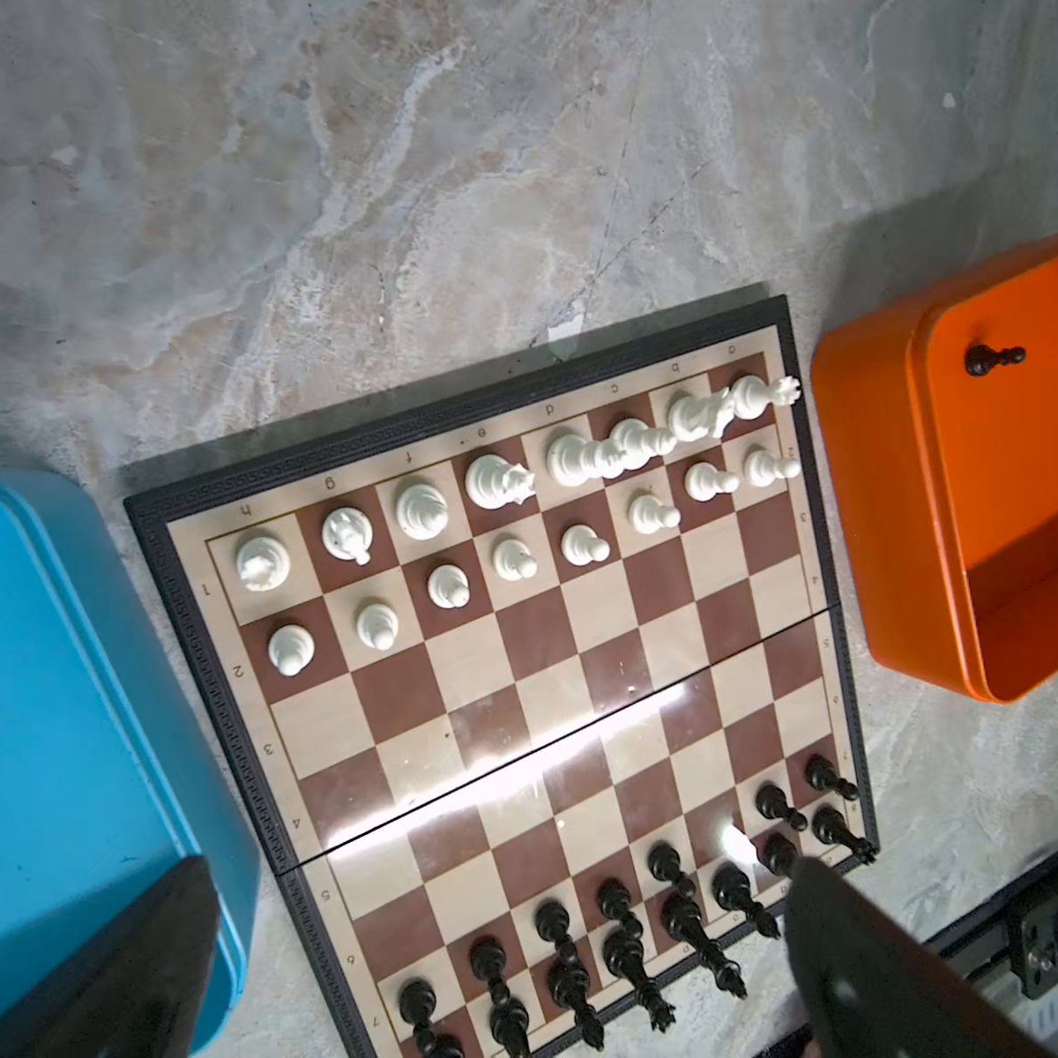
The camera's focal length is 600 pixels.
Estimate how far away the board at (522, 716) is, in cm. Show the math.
Physical size ~ 28.6 cm
Endpoints: (247, 804), (840, 617)
Size in the image = sqrt((840 - 247)**2 + (804 - 617)**2) = 622 px
Depth = focal length * physical size / size in the image = 600 * 28.6 / 622 = 27.6 cm
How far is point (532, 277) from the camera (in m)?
0.25
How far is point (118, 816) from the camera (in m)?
0.23
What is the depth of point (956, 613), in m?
0.28
